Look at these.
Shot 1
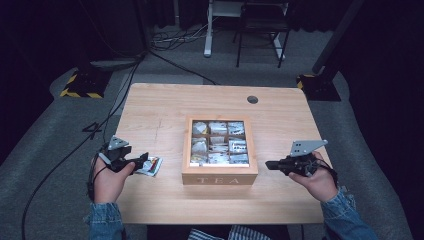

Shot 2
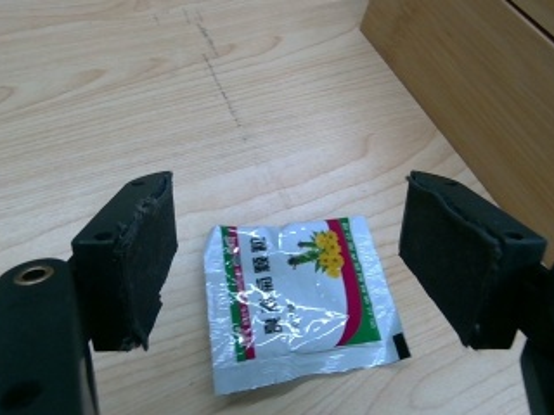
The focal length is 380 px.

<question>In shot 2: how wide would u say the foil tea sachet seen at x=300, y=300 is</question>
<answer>roughly 0.080 metres</answer>
